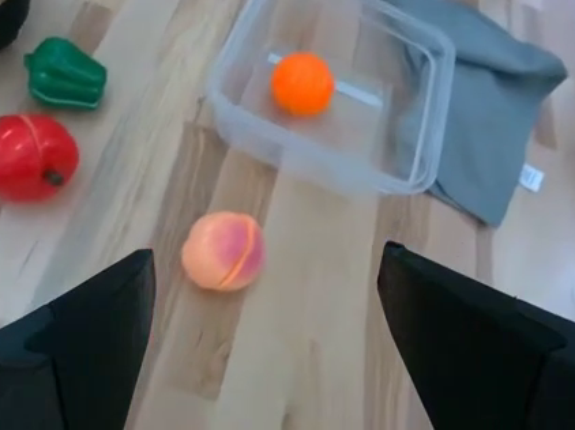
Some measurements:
If the screen darkens row by row starting at the bottom, which of the orange toy fruit at (x=224, y=246) or the red fruit at (x=30, y=155) goes dark first?
Answer:
the orange toy fruit
If air were blown at the red fruit at (x=30, y=155) from the outside inward toward the photo's middle, which way would the red fruit at (x=30, y=155) be pushed, right or left?
Answer:
right
Cutting away the image from the bottom up, is the orange toy fruit at (x=224, y=246) gone before the red fruit at (x=30, y=155)?
Answer:
yes
